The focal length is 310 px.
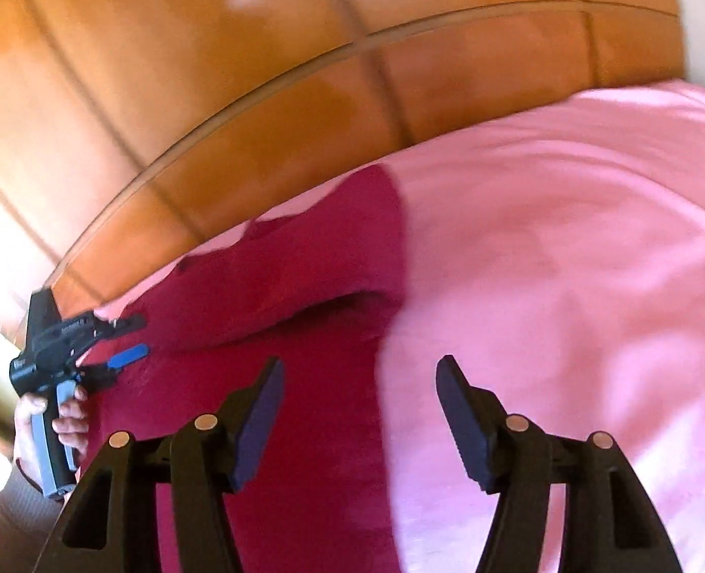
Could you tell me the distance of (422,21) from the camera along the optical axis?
0.273 metres

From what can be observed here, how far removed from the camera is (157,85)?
11.63 inches

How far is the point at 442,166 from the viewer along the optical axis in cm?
31.1

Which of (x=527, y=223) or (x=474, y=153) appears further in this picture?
(x=474, y=153)

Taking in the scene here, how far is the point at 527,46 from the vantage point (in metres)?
0.281

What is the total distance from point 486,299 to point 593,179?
16.0 centimetres

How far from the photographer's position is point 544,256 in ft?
0.586

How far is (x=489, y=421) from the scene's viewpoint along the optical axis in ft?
0.231

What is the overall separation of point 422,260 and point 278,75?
0.988ft

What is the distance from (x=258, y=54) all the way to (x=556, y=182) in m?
0.363

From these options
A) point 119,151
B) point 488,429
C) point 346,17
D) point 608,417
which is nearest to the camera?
point 488,429

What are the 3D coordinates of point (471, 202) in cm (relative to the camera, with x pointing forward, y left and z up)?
(24.9, -10.2, 7.2)

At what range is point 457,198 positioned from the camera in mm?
262

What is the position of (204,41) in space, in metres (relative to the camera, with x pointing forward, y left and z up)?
(0.267, 0.186, 0.305)

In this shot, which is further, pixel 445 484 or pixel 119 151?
pixel 119 151

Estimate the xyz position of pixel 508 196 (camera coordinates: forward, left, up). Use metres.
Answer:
(0.233, -0.132, 0.075)

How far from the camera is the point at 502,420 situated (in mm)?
70

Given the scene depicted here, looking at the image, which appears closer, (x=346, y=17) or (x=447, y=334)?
(x=447, y=334)

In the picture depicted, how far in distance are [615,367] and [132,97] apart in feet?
1.878

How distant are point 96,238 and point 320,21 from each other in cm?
55.1

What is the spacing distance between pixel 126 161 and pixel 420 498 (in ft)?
1.791

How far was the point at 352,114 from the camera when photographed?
373 millimetres

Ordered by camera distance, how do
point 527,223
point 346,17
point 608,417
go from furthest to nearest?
point 346,17 → point 527,223 → point 608,417
